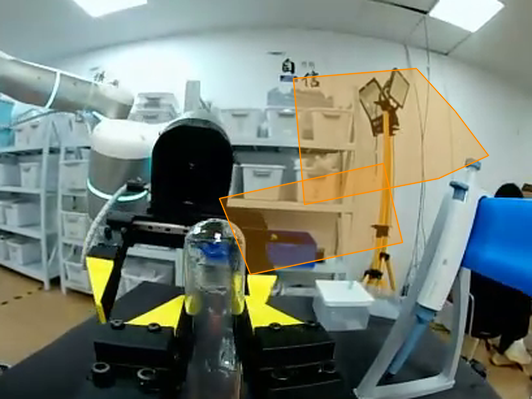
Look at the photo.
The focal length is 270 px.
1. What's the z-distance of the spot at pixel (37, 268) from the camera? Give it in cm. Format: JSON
{"result_cm": 197}
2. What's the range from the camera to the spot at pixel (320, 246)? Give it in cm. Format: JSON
{"result_cm": 235}
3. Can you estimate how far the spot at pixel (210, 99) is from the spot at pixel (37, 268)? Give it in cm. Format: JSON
{"result_cm": 243}
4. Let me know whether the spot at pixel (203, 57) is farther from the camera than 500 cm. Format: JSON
{"result": false}
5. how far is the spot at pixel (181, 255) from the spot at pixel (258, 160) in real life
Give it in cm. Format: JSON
{"result_cm": 97}
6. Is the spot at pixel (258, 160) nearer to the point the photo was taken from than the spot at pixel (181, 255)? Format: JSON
{"result": false}
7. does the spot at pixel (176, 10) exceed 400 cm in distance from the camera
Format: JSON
{"result": false}
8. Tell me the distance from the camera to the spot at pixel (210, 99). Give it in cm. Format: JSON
{"result_cm": 235}
